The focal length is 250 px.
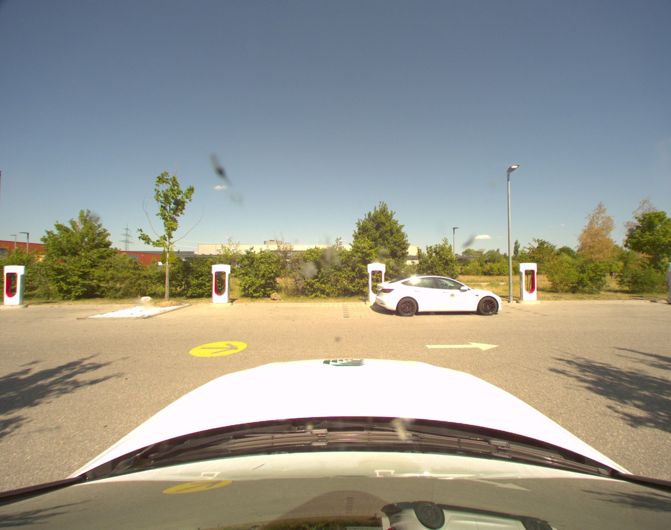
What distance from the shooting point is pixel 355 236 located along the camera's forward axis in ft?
54.7

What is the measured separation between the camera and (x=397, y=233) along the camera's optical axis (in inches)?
636

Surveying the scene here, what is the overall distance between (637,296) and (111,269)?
28.1 meters

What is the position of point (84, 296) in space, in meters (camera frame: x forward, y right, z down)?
(13.96, -14.24, 1.80)

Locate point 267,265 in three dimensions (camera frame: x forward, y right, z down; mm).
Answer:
(13671, -3948, 84)

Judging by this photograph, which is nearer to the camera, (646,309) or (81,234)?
(646,309)

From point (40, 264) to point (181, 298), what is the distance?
25.7 feet

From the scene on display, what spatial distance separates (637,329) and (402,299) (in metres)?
5.94

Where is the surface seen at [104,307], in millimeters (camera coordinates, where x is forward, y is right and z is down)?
(11008, -10325, 1904)

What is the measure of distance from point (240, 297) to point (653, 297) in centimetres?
2079

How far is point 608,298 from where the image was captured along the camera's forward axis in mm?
12166

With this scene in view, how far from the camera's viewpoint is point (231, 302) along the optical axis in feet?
37.3

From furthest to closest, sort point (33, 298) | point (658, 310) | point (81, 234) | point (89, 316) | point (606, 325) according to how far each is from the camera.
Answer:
1. point (81, 234)
2. point (33, 298)
3. point (658, 310)
4. point (89, 316)
5. point (606, 325)

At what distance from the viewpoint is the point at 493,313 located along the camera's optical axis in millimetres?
8835

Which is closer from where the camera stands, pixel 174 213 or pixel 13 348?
pixel 13 348

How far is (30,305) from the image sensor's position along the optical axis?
37.5 feet

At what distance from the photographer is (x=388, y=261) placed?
1570 cm

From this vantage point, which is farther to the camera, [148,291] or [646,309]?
[148,291]

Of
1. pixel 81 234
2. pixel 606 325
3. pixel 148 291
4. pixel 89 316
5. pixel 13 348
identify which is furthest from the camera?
pixel 81 234

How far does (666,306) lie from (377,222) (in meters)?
13.4

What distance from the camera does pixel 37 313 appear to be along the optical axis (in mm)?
9888

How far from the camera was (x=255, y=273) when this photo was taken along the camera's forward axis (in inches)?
540

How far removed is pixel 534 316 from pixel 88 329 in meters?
13.6
